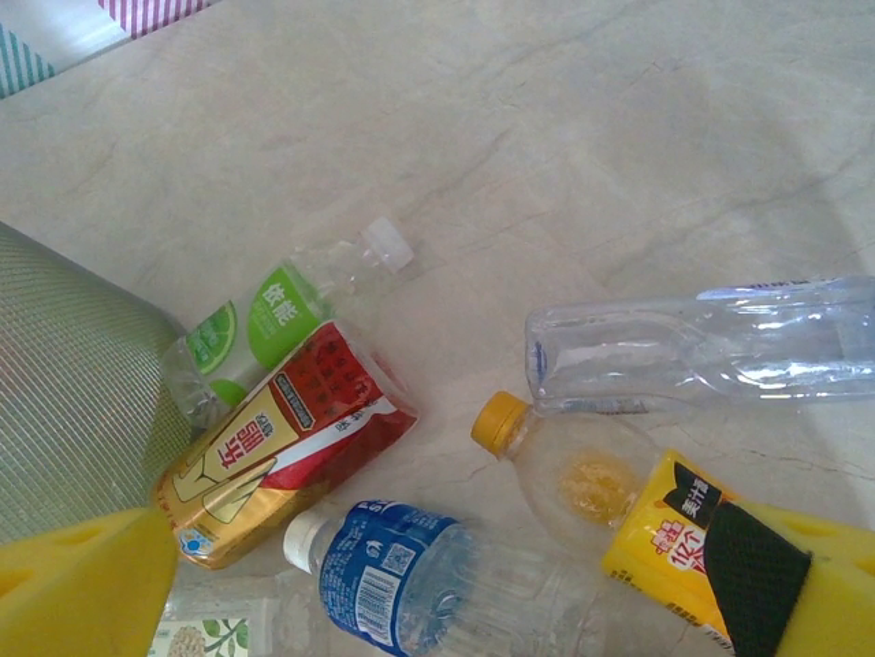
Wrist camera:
Were the photo printed and hung upside down on a wall, which of the snack package at <280, 445> or the blue-label bottle at <397, 575> would be seen nearer the floor? Answer: the snack package
After a left-right mirror of this image, would the lime-label bottle at <260, 329> sit in the right or left half? Answer: right
A mislabeled point sits on the orange-capped bottle at <574, 472> although it was supposed to mark the lime-label bottle at <260, 329>. Is the mistake an offset to the left or right? Answer: right
If you average the pixel positions of the orange-capped bottle at <574, 472> and the snack package at <280, 445>, is the result to the right or left of the orange-capped bottle at <574, 472>? Answer: left
Assuming grippers parked at each side edge of the image and the closer one picks things up, will the left gripper pick up the snack package at <280, 445>? Answer: yes
Treating the picture as a map oriented with north at the top, which is further south: the lime-label bottle at <260, 329> or the snack package at <280, 445>? Answer: the snack package
